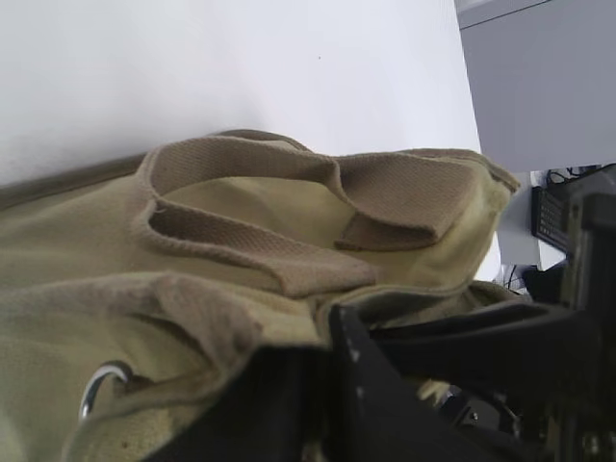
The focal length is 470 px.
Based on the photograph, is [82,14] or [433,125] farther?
[433,125]

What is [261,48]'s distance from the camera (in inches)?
14.49

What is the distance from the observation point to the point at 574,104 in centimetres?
92.0

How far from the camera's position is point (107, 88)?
0.915 ft

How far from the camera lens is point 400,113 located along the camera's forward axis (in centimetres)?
51.2

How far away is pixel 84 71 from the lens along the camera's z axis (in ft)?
0.885

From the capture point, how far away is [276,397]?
7.7 cm

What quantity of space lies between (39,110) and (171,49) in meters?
0.095

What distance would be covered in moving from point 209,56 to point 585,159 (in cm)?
91.5

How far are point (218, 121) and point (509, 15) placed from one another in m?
0.751

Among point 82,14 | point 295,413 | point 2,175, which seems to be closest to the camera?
point 295,413

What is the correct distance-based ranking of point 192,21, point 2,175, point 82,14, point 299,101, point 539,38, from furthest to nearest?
1. point 539,38
2. point 299,101
3. point 192,21
4. point 82,14
5. point 2,175

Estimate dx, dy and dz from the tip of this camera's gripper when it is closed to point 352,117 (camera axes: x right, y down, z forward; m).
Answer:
(0.040, -0.128, 0.330)

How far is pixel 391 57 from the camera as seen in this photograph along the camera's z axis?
0.502 m

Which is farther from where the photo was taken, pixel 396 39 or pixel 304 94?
pixel 396 39

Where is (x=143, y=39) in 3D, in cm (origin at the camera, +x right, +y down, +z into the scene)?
(-10.2, -10.9, 29.7)

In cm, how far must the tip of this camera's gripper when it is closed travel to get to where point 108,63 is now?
23.6

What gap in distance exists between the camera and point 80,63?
26.8 centimetres

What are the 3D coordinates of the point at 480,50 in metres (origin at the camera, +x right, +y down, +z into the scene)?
(0.337, -0.322, 0.932)

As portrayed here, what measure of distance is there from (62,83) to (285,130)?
0.554 ft

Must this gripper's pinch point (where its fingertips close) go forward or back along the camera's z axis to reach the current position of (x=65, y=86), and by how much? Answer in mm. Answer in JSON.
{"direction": "forward", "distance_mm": 142}

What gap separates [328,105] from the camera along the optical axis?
42.5 centimetres

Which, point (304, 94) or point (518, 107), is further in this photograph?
point (518, 107)

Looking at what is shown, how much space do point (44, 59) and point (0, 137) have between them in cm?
4.9

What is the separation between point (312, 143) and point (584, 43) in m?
0.698

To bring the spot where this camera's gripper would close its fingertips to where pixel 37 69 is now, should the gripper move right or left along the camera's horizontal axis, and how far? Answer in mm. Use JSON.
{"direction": "left", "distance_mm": 145}

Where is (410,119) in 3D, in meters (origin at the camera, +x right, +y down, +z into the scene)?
(0.114, -0.106, 0.526)
